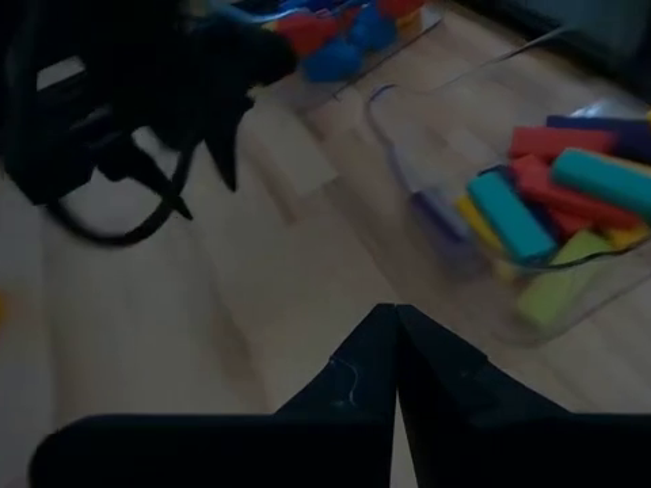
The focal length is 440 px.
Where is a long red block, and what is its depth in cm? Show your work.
Location: (570, 202)
Endpoints: (512, 165), (616, 227)
Apparent span = √((616 − 512)² + (227 − 165)²) = 121 px
True span ≈ 8.5 cm
Depth = focal length × true span ÷ apparent span = 440 × 8.5 ÷ 121 = 30.9 cm
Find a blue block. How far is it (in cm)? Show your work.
Location: (642, 194)
Endpoints: (614, 204), (626, 168)
Apparent span = √((626 − 614)² + (204 − 168)²) = 38 px
True span ≈ 2.4 cm
Depth = focal length × true span ÷ apparent span = 440 × 2.4 ÷ 38 = 27.8 cm
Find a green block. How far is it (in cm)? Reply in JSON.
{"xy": [551, 293], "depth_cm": 26.9}
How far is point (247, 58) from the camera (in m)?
0.275
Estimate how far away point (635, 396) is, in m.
0.244
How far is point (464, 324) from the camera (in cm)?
28.8
